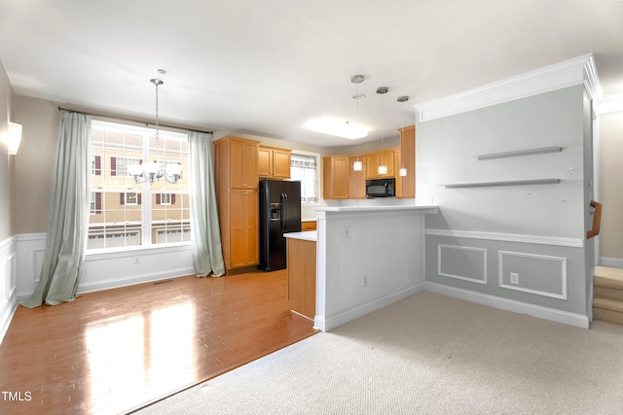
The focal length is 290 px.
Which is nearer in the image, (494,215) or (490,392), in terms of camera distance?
(490,392)

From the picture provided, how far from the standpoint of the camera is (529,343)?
256cm

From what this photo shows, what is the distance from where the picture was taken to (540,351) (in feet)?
7.97

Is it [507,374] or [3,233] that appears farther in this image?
[3,233]

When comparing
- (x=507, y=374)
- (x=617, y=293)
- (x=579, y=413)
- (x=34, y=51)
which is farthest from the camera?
(x=617, y=293)

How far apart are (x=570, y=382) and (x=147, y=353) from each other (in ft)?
10.4

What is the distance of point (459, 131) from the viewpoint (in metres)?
3.78

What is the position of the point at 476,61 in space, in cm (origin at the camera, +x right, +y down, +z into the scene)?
(162, -144, 288)

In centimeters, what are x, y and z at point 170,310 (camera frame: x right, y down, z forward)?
(-163, 120, 339)

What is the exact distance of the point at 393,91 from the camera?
3662mm

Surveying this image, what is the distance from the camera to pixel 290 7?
82.3 inches

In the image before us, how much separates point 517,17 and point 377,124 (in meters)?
3.04

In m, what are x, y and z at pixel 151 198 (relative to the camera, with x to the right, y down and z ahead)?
(-2.65, -0.14, 4.84)

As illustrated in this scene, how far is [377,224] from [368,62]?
173cm

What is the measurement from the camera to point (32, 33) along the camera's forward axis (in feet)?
7.82

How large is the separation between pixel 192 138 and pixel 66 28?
276 cm

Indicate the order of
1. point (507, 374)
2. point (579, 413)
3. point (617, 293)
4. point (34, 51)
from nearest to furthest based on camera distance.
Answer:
point (579, 413) < point (507, 374) < point (34, 51) < point (617, 293)

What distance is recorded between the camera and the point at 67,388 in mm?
1965

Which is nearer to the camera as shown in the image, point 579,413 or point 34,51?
point 579,413

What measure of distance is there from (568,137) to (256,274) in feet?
15.1

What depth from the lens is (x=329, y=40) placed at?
251 centimetres

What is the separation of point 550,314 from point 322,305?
2.42m

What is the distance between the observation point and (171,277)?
4.87 meters
